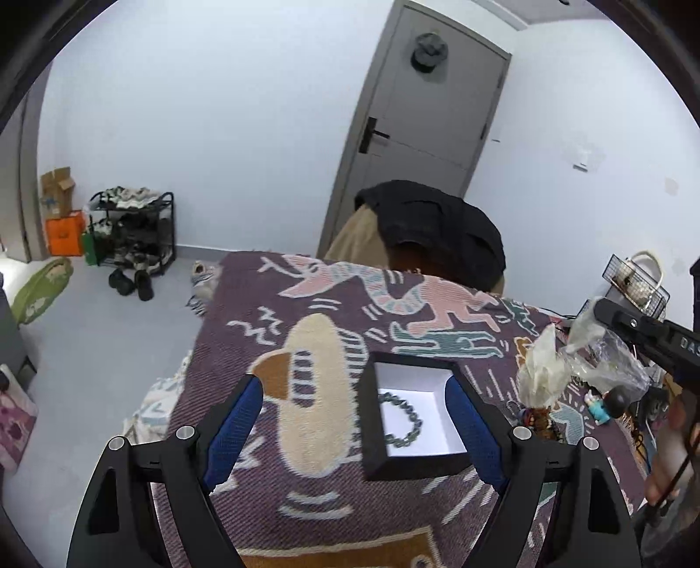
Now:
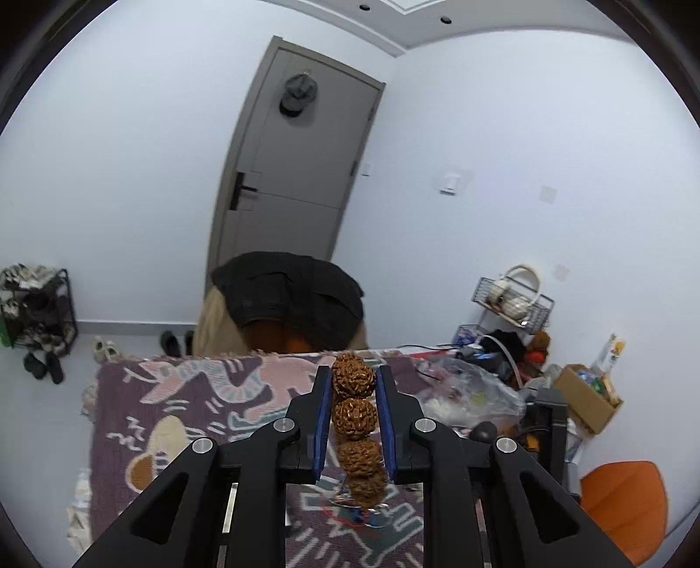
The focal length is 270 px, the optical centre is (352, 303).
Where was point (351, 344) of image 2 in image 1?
[493, 291]
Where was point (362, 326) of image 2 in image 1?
[502, 277]
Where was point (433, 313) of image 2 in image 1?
[557, 286]
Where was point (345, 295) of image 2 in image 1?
[493, 241]
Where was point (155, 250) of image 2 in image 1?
[276, 182]
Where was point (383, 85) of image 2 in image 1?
[510, 56]
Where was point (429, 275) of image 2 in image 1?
[557, 246]
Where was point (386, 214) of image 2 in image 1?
[518, 181]
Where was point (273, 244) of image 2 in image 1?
hidden
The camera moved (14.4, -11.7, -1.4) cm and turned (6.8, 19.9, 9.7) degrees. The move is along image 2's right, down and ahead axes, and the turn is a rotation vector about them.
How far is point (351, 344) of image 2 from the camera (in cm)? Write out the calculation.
Match in image 1: (493, 291)
Lens distortion: too large to triangulate
Depth ≈ 85.0 cm
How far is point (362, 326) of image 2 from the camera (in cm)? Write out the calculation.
Match in image 1: (502, 277)
Lens distortion: too large to triangulate
Depth ≈ 89.5 cm
